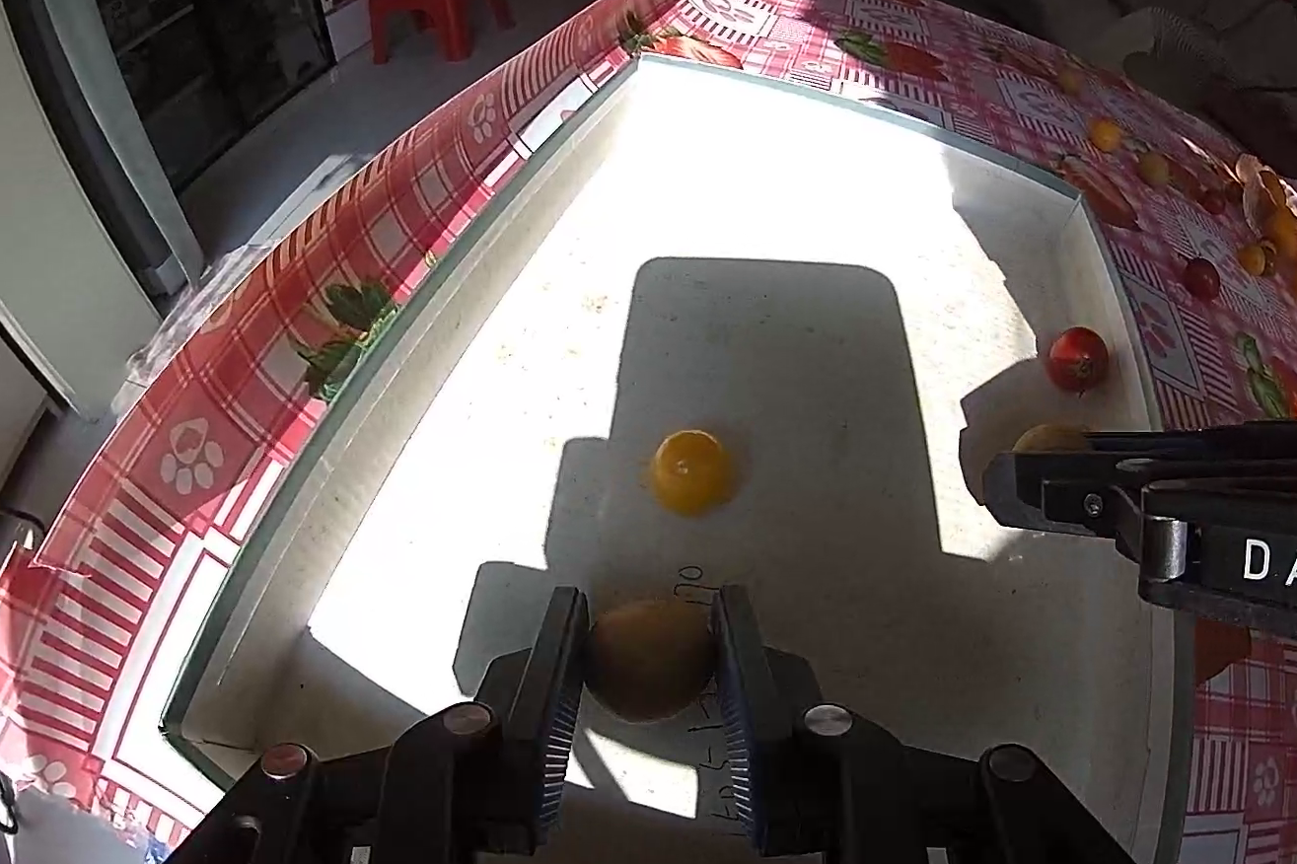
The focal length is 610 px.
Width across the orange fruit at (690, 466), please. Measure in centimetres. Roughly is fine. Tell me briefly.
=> roughly 2 cm
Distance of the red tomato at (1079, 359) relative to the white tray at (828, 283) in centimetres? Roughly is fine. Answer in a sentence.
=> My estimate is 9 cm.
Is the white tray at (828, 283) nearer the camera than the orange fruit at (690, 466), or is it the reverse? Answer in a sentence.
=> I'd say the orange fruit.
